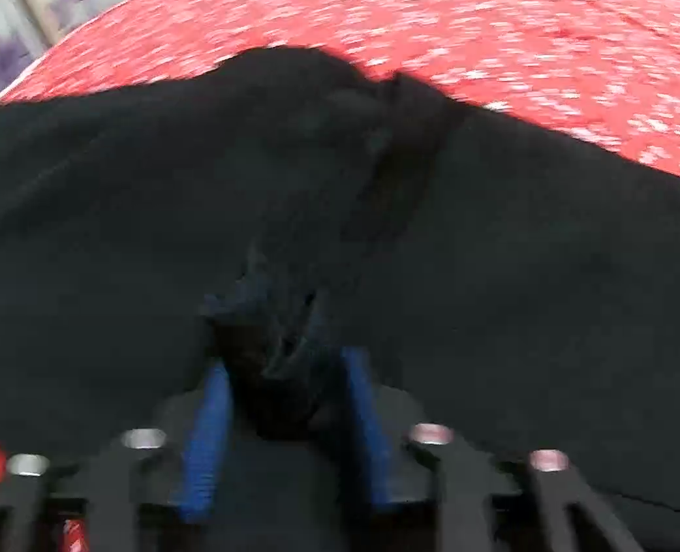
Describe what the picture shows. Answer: A gripper with blue pads is at a bunched-up part of a black garment or cloth, which lies on a red fabric with small white marks.
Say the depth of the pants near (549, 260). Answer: ~12.8 cm
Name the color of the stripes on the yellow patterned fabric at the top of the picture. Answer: The patterned fabric is red, with white specks rather than stripes.
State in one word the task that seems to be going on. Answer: Folding
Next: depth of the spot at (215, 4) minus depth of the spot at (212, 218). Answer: ~17.6 cm
